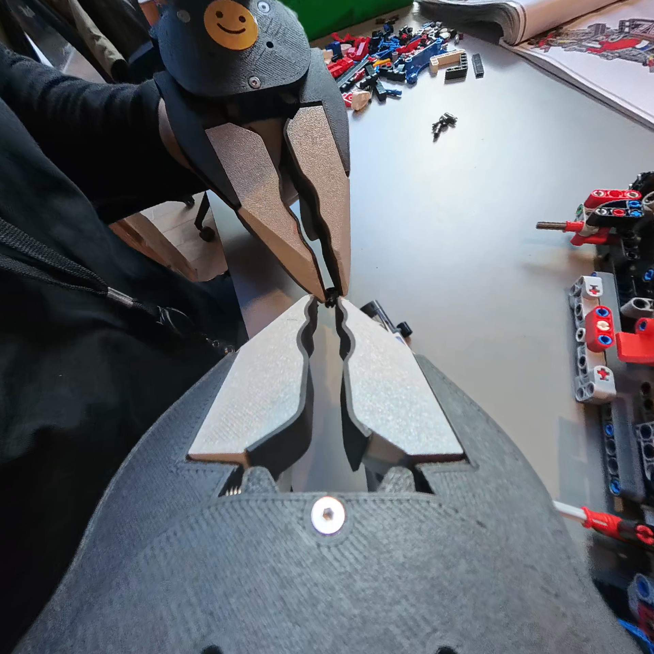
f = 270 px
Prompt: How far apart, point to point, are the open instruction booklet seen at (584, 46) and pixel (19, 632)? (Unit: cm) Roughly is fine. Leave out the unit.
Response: 60

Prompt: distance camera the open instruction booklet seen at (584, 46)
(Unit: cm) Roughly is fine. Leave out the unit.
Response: 28

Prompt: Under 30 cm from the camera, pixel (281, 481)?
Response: yes

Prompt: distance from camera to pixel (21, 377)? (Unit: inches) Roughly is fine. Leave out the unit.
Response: 5

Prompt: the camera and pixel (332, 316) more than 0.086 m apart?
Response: yes

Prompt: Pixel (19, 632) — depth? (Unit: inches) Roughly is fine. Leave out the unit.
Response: 5

